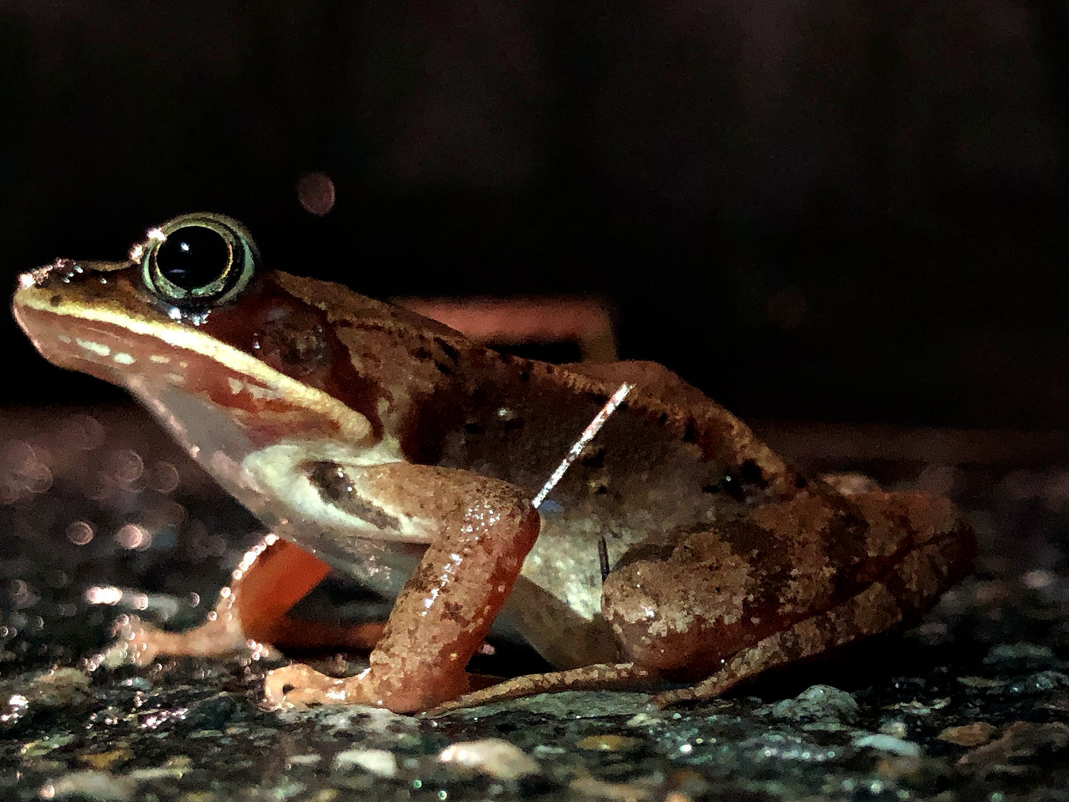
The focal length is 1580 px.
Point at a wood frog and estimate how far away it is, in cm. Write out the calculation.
Position in the image: (478, 492)
Edges: (22, 325), (909, 620)
Size in pixels = √((909 - 22)² + (620 - 325)²) = 935 px
Physical size ≈ 4.8 cm
Depth = focal length · physical size / size in pixels = 1580 · 4.8 / 935 = 8.1 cm
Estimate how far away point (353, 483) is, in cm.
8.1
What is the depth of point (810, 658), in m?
0.078
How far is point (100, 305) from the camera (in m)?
0.078
